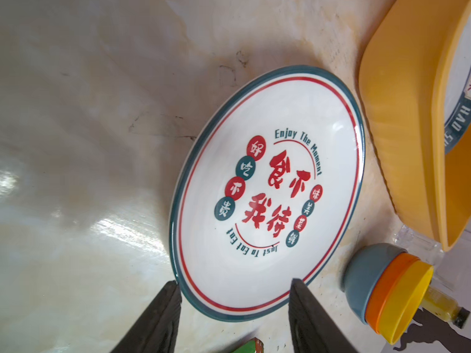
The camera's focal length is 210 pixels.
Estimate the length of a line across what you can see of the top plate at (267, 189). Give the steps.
Real size ~ 18.3 cm
Edges: (207, 315), (326, 71)
Size in pixels = sqrt((326 - 207)**2 + (315 - 71)**2) = 271 px
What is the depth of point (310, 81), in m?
0.145
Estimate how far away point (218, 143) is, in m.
0.134
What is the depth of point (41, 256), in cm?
11.2
